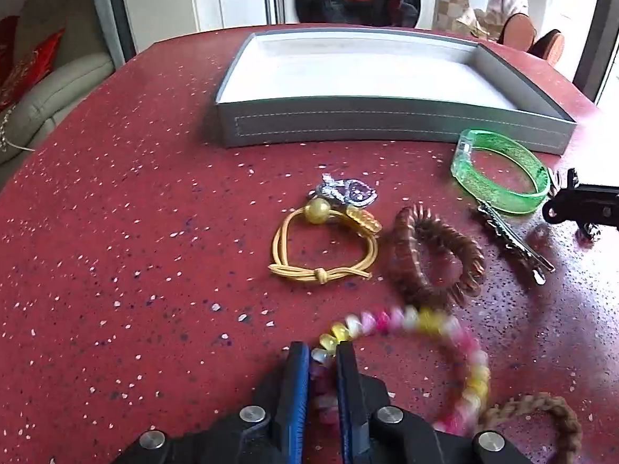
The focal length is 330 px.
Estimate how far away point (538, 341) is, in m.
0.13
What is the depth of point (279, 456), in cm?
6.8
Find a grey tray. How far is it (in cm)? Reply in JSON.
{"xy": [312, 83], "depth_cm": 27.1}
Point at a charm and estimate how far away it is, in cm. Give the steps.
Pixel: (344, 193)
Endpoints: (316, 187), (376, 197)
Size in the image = √((376 − 316)² + (197 − 187)²) = 61 px
True size ≈ 3.4 cm
Distance from the camera = focal length × true size / size in the image = 330 × 3.4 / 61 = 18.4 cm
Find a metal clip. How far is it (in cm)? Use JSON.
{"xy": [511, 243], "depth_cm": 15.7}
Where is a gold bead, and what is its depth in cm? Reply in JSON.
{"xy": [317, 210], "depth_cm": 16.4}
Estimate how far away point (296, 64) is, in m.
0.31
